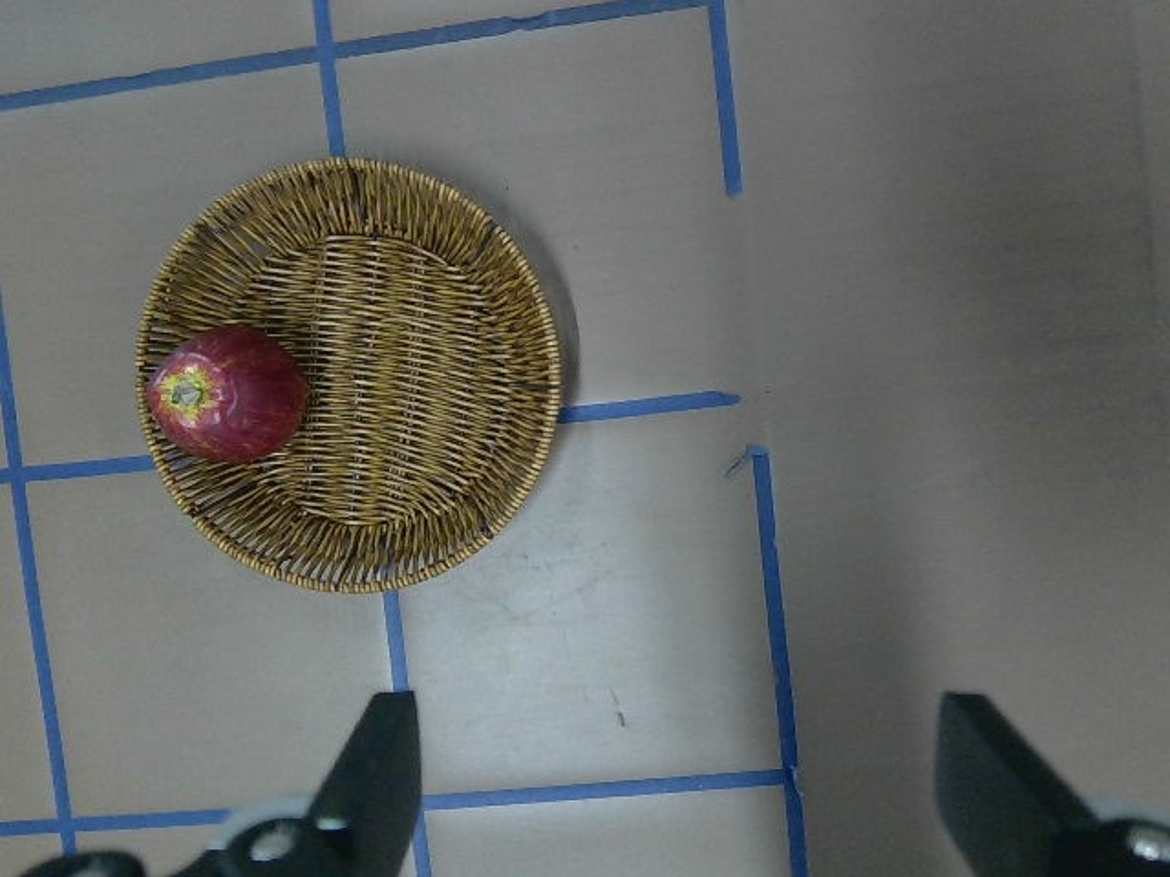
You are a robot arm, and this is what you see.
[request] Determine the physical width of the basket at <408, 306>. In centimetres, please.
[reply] 25.3
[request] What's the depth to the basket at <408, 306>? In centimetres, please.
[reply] 52.1
